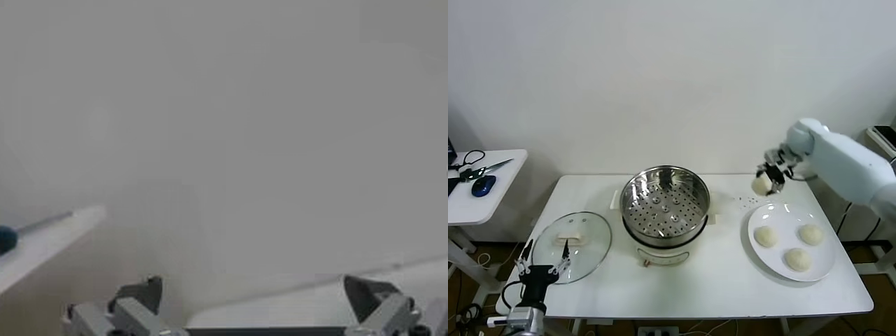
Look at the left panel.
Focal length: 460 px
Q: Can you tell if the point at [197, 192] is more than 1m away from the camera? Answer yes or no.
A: No.
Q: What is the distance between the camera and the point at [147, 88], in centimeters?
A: Approximately 68.9cm.
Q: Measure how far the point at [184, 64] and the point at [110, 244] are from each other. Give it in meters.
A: Approximately 0.310m.
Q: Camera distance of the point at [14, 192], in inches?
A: Approximately 29.6in.
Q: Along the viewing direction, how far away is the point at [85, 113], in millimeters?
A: Approximately 710mm.
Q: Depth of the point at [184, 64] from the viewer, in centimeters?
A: Approximately 67.5cm.
